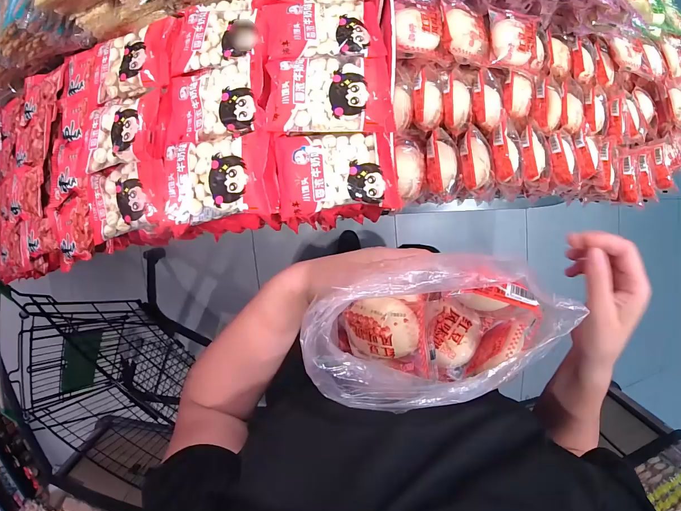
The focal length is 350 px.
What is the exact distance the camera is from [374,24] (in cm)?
27.9

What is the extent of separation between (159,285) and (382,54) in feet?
5.021

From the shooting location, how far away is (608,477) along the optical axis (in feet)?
0.590

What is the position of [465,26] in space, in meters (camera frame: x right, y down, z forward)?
(0.125, -0.251, 0.297)

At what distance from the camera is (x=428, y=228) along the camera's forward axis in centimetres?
141.8

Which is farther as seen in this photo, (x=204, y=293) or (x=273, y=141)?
(x=204, y=293)

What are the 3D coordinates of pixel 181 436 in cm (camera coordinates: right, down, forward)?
(-17.5, 18.5, 29.7)

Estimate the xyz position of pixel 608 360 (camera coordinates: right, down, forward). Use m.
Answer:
(0.234, 0.098, 0.229)

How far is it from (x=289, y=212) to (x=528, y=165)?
0.910 feet

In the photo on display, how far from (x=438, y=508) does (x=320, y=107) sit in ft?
1.042

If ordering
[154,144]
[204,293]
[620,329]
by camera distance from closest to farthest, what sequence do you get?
1. [620,329]
2. [154,144]
3. [204,293]

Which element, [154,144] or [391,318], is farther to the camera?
[154,144]

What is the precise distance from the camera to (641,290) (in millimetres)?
204

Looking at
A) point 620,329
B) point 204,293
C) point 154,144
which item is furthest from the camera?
point 204,293

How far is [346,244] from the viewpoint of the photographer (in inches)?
56.65

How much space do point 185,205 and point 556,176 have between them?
409mm

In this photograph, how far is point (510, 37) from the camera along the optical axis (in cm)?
29.0

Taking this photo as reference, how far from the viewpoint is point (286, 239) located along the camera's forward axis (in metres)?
1.490

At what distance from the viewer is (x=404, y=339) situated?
0.257 m

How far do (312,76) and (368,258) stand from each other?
17.1 cm

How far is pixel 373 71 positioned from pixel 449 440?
1.039 ft

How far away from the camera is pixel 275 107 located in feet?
0.878
